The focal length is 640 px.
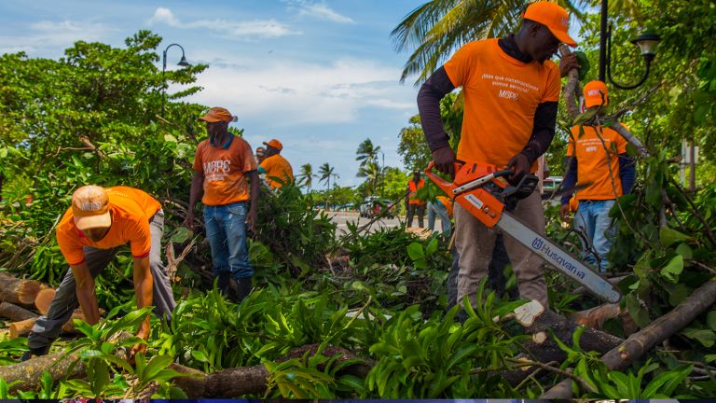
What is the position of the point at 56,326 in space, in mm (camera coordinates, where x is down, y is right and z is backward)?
(908, -2184, -4625)

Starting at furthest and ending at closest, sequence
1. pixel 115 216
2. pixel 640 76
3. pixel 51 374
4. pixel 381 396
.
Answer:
pixel 640 76 → pixel 115 216 → pixel 51 374 → pixel 381 396

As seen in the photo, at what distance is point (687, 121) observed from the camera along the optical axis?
13688 millimetres

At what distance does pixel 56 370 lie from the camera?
3438 mm

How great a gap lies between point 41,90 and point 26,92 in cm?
62

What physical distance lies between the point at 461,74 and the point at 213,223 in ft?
11.2

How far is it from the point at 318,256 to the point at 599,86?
11.9 ft

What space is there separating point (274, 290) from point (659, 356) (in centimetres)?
278

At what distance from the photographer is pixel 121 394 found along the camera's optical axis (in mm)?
3148

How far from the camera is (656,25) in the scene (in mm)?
12266

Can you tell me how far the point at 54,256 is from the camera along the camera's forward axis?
6184 millimetres

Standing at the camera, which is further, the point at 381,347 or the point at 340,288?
the point at 340,288

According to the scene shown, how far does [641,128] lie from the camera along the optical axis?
17.4m

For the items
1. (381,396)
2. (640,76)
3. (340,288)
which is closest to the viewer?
(381,396)

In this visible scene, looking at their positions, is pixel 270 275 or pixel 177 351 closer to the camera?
pixel 177 351

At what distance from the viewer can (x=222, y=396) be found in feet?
10.3

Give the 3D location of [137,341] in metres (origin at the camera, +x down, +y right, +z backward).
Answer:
(0.69, -1.09, -3.16)

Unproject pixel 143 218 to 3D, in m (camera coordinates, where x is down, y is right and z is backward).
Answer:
(0.11, -1.42, -4.21)

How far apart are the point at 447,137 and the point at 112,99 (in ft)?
84.4

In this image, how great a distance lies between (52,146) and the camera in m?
7.46

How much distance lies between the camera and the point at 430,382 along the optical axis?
2.76 m

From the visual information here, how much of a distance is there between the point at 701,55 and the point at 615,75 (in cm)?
565

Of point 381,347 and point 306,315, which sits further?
point 306,315
